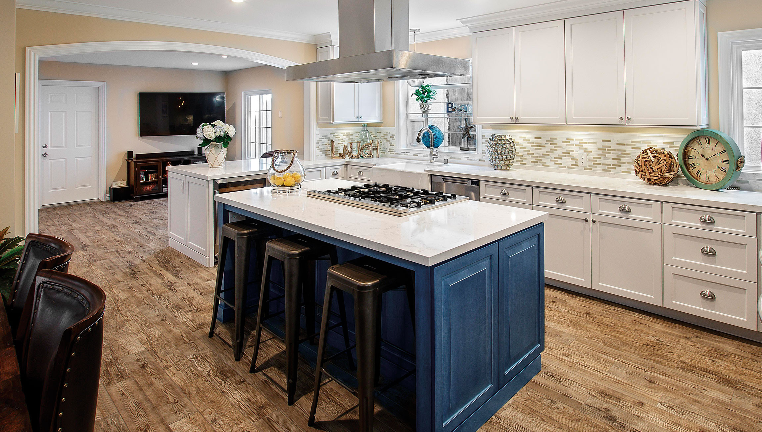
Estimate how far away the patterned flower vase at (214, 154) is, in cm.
500.0
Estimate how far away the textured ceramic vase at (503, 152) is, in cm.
463.7
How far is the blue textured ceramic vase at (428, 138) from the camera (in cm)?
544.9
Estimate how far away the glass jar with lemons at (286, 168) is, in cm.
347.3
